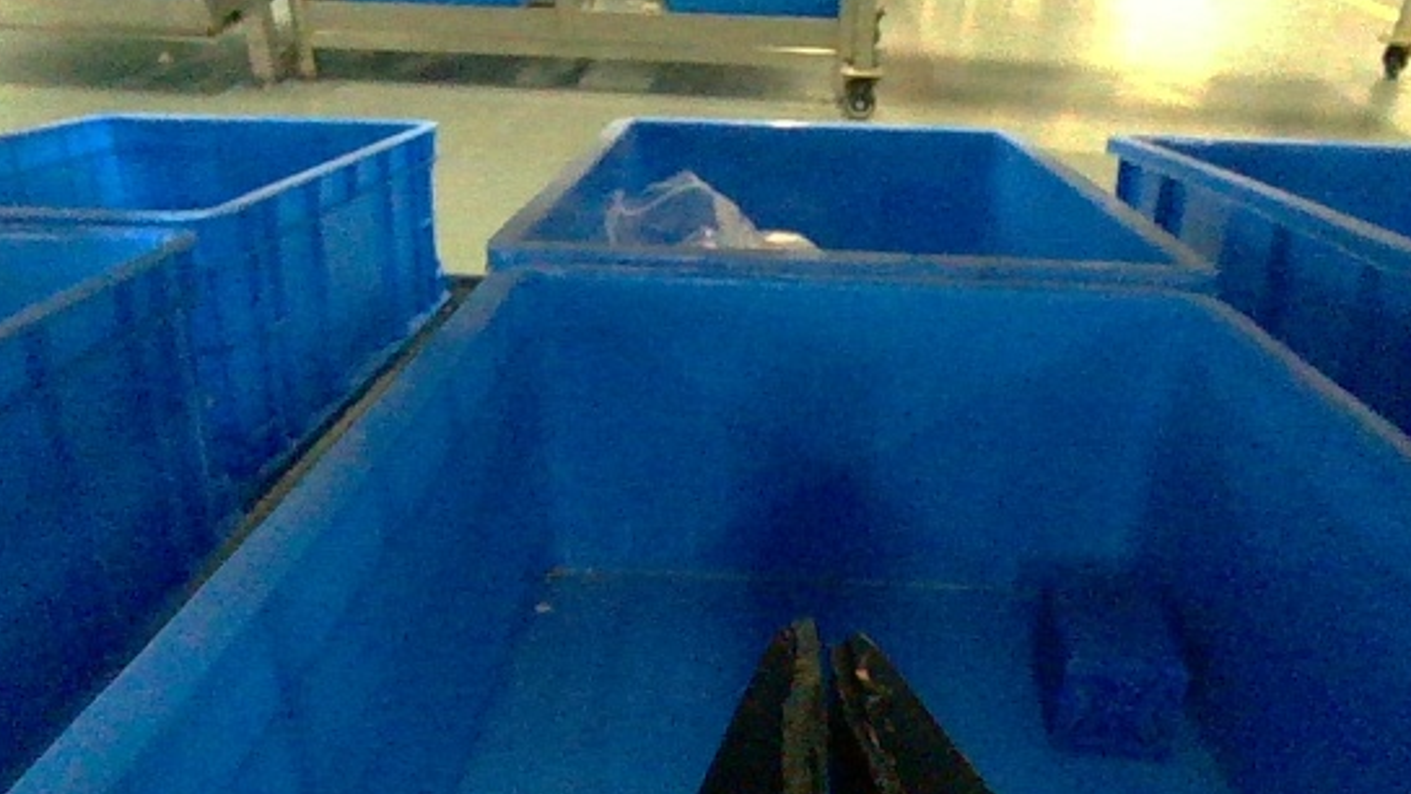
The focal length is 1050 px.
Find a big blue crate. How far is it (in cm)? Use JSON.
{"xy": [317, 260], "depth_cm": 69.6}
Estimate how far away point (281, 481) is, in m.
0.638
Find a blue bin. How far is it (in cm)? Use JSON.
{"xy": [1043, 214], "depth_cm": 74.4}
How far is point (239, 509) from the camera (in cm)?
58.2
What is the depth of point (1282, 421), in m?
0.376
